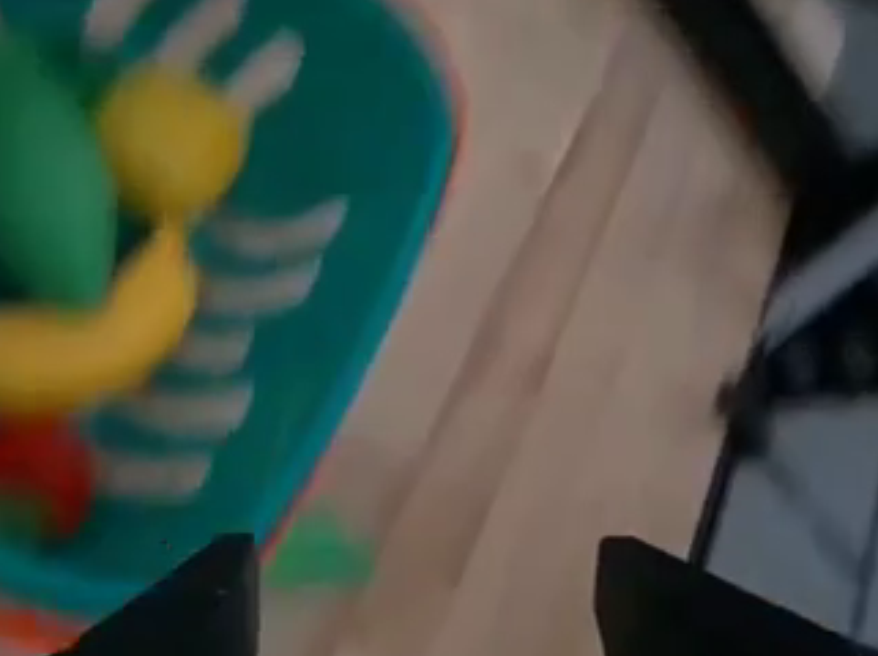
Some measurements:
(1) If the robot shifts sideways to the camera's right, does it go away from or toward the green pod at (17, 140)?
Solution: away from
(2) Swiping the green pod away from the gripper: left or right, from the camera's view?
Solution: left
